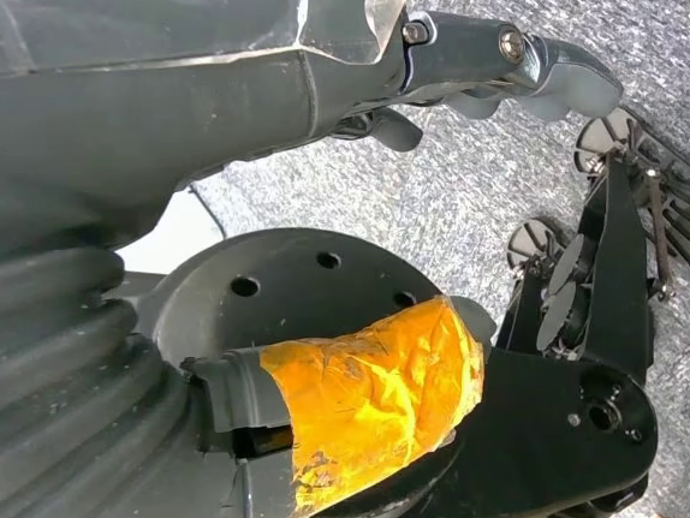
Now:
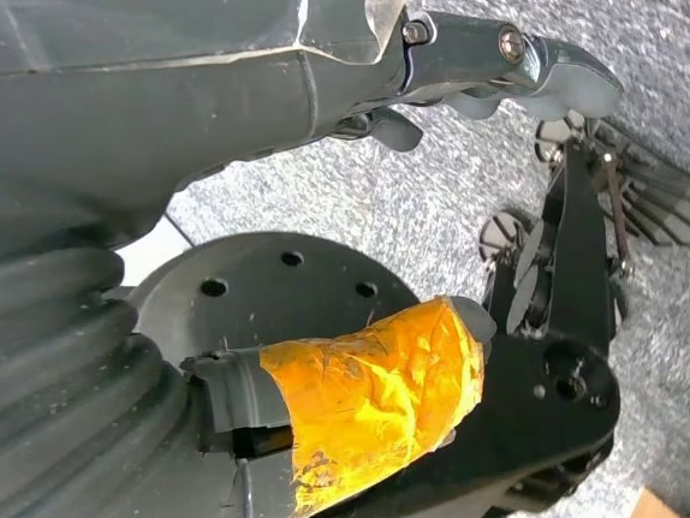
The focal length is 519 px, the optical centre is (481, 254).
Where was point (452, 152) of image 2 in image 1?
[488, 154]
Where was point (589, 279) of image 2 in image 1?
[629, 301]
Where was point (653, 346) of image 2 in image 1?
[680, 371]
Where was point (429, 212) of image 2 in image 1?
[459, 213]
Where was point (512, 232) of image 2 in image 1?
[543, 241]
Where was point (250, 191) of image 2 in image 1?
[281, 177]
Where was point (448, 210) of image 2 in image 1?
[479, 213]
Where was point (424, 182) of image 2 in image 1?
[457, 182]
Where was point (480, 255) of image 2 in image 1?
[507, 261]
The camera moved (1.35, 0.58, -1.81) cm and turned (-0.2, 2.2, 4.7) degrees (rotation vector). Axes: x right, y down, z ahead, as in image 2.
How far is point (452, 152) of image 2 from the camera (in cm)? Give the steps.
Same point in image 1: (488, 154)
Lens distortion: small
With the camera's turn undone = (488, 154) rotated by (0.2, -2.2, -4.7) degrees = (460, 153)
Shift in x = 460 - 452 = 8 px, too small to triangulate
Depth by eye ≈ 85.2 cm
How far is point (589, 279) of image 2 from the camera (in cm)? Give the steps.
Same point in image 1: (629, 301)
Lens distortion: small
With the camera's turn undone = (629, 301) rotated by (0.2, -2.2, -4.7) degrees = (611, 287)
Shift in x = 611 - 589 = 22 px
Pixels from centre = 611 - 481 = 130 px
Depth = (focal length · move right - pixels from centre · move ahead) / shift = (519 · 1.35 - 130 · (-1.81)) / 22 = (700.65 - (-235.3)) / 22 = 935.95 / 22 = 42.5 cm
